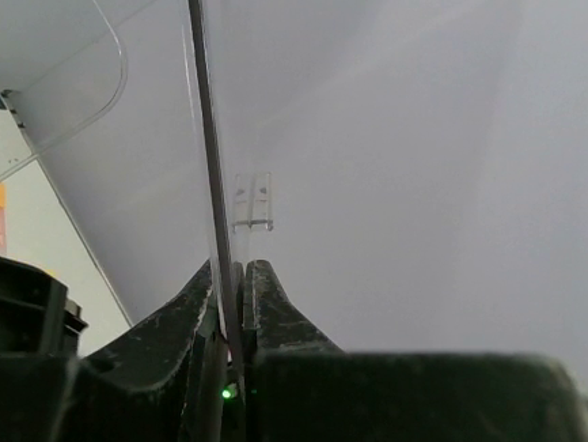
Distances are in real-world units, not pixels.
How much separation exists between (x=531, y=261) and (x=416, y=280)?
0.16m

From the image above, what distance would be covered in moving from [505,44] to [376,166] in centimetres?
24.0

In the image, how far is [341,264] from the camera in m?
0.81

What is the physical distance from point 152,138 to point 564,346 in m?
0.68

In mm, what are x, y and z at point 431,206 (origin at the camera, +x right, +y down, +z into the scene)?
(197, -22, 784)

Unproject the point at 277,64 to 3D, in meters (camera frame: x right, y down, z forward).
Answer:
(-0.024, -0.231, 0.783)

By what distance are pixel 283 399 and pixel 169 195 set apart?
32.21 inches

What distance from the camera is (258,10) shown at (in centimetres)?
77.4

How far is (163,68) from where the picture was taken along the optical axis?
80.2 cm

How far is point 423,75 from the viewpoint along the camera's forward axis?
0.76m

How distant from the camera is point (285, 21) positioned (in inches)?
30.43

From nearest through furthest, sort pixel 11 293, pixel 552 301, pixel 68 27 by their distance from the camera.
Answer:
pixel 11 293, pixel 68 27, pixel 552 301

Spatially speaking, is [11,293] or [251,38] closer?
[11,293]

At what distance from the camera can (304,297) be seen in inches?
32.46

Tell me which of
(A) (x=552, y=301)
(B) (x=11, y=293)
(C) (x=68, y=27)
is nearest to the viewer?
(B) (x=11, y=293)

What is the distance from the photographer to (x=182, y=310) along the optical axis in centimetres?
10.0

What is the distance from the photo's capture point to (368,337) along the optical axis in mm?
821

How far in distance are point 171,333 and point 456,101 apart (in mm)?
740

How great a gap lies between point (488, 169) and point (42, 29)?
0.65 m

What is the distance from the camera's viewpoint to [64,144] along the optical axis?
2.730ft

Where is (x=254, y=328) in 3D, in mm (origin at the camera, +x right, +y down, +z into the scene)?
(-7, 19, 93)

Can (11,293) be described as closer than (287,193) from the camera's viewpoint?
Yes

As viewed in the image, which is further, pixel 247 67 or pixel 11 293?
pixel 247 67
